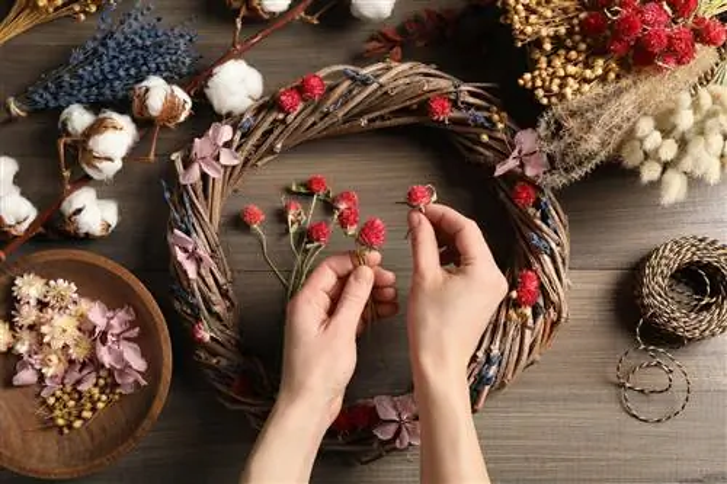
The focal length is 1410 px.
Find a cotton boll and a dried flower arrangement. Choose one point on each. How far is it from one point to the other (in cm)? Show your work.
Cotton boll: pixel (234, 87), depth ≈ 126.1 cm
Dried flower arrangement: pixel (339, 118), depth ≈ 124.4 cm
Offset across the image ≈ 9.8 cm
Depth offset = 126.1 − 124.4 = 1.7 cm
Straight-line distance = √(offset across the image² + depth offset²) = √(9.8² + 1.7²) = 9.9 cm
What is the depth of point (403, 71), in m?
1.239
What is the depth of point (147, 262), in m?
1.301
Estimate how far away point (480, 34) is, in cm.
129.1
